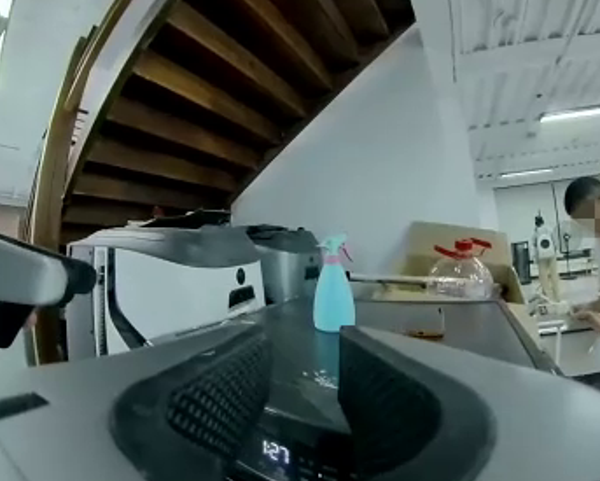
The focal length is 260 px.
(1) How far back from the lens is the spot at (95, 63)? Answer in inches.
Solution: 43.4 inches
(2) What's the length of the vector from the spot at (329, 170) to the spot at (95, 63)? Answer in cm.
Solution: 171.4 centimeters
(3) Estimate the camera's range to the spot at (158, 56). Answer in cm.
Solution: 101.8 centimeters
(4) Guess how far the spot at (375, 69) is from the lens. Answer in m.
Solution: 1.656 meters
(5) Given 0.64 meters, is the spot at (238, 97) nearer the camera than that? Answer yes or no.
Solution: no
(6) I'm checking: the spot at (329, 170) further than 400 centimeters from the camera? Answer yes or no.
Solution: no
